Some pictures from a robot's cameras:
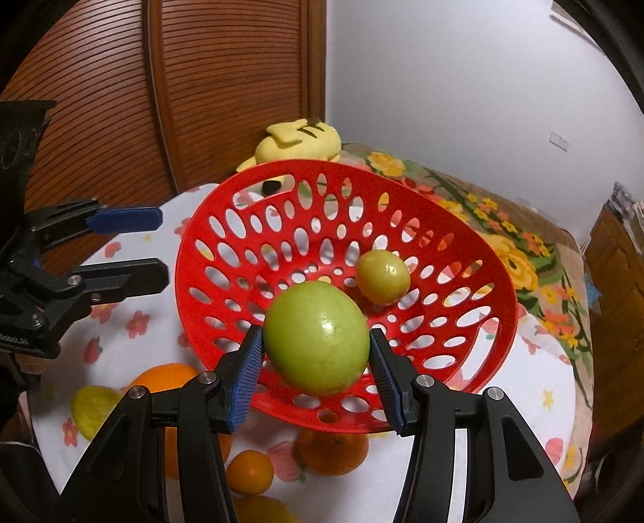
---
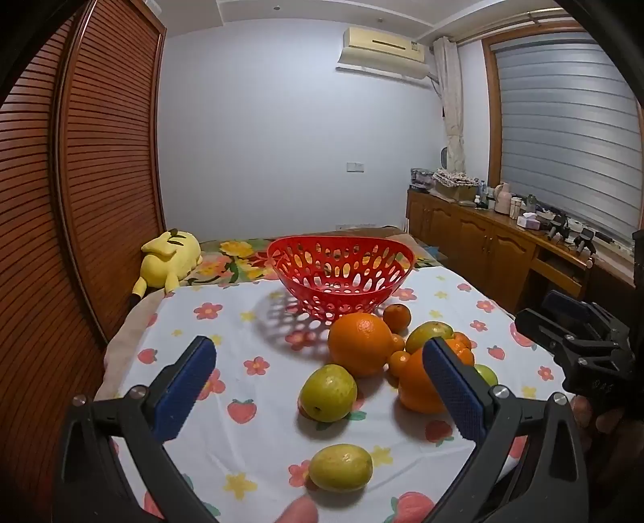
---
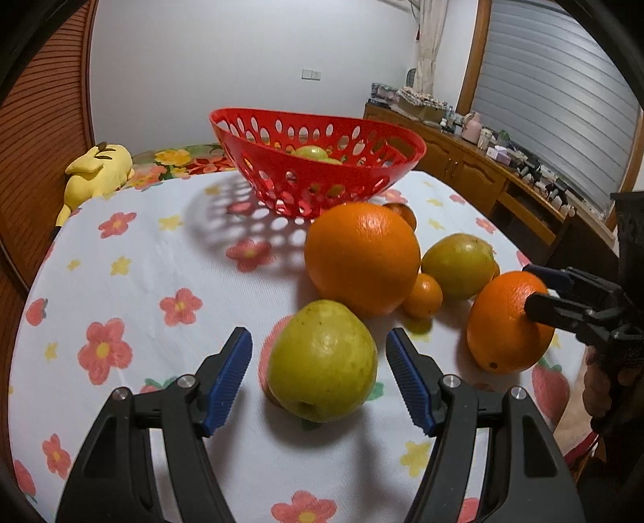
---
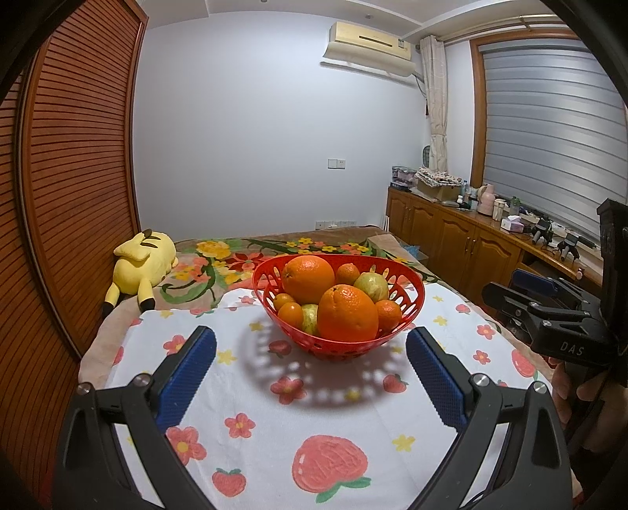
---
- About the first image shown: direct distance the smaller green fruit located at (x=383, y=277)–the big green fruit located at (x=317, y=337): 13 cm
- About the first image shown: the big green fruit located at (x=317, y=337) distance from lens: 9 cm
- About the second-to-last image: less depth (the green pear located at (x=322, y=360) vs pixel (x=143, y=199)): The green pear located at (x=322, y=360)
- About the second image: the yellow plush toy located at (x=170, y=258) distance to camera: 90 cm
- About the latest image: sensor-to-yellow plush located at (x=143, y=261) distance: 77 cm
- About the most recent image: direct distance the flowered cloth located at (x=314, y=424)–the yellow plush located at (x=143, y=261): 87 cm
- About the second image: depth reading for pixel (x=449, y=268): 185 cm
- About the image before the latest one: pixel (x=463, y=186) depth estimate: 130 cm
